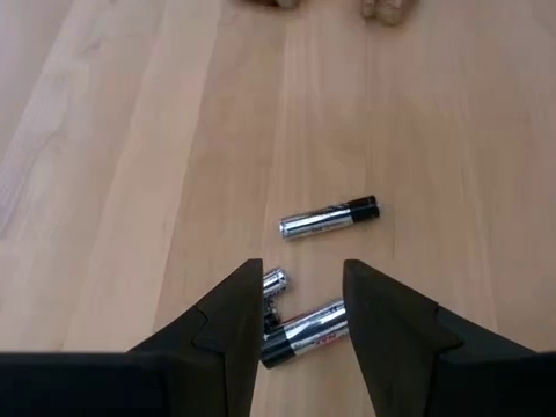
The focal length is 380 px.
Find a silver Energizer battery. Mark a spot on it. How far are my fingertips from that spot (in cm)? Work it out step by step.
Where the fingertips would meet: at (310, 278), depth: about 11.0 cm
Silver Energizer battery: at (316, 328), depth: about 14.2 cm
Ahead = object depth - fingertip depth = 14.2 - 11.0 = 3.2 cm
Right of the fingertips: about 0.6 cm
Down from the fingertips: about 2.5 cm
Total distance = sqrt(ahead^2 + right^2 + down^2) = sqrt(3.2^2 + 0.6^2 + 2.5^2) = 4.1 cm
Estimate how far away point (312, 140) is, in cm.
18.7
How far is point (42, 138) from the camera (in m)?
0.244
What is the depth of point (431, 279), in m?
0.146
